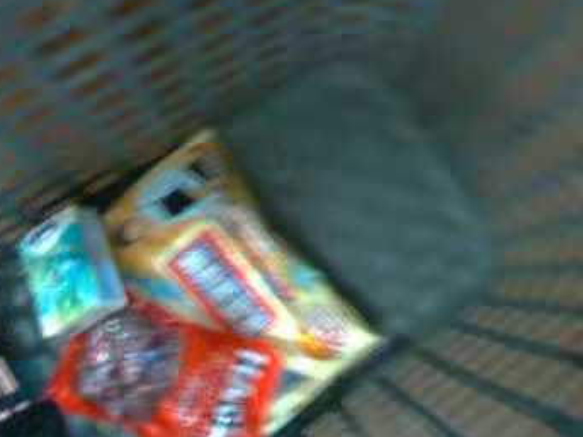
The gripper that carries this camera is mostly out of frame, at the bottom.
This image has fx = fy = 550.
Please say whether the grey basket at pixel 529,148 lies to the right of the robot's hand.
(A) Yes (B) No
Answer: A
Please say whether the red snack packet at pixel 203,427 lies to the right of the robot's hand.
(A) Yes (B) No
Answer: B
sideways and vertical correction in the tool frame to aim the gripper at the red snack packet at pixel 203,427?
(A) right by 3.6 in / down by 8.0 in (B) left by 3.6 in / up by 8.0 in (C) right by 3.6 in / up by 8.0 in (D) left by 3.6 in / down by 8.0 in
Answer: D
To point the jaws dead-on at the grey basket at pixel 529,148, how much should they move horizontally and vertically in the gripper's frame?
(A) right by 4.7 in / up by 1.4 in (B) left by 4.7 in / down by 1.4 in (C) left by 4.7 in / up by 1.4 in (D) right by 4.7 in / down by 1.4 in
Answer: D
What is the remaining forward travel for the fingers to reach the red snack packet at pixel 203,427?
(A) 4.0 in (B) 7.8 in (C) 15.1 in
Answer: B
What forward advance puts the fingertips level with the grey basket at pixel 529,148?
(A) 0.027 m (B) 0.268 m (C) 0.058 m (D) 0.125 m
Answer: B
